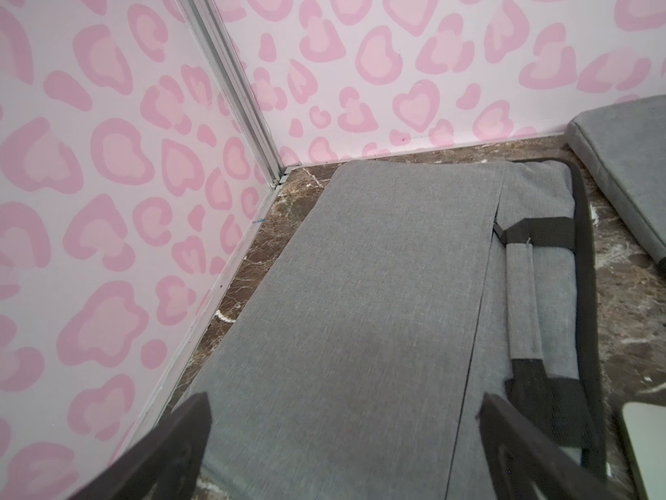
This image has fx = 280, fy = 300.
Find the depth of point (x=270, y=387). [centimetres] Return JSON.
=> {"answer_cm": 24.1}
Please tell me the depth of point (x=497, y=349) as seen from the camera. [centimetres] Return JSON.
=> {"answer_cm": 20.6}
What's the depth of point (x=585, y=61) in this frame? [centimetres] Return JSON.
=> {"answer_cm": 35.9}
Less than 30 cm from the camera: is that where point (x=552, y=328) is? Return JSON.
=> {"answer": true}
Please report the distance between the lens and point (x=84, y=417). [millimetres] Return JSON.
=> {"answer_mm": 304}
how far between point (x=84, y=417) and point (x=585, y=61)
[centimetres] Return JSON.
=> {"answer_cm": 72.1}
